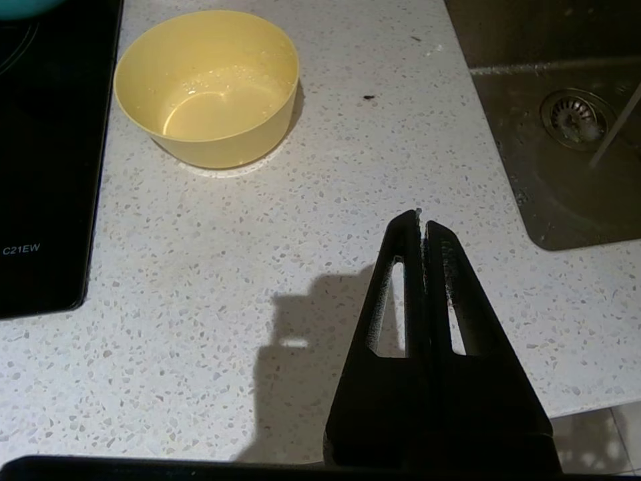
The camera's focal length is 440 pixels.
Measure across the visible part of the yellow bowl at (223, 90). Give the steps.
Real size ≈ 12.3 cm
Edge pixels: (117, 69), (294, 104)
Size in pixels = sqrt((294 - 117)^2 + (104 - 69)^2) = 180 px
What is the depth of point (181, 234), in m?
0.30
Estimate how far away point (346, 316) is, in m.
0.28
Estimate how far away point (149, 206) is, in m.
0.30
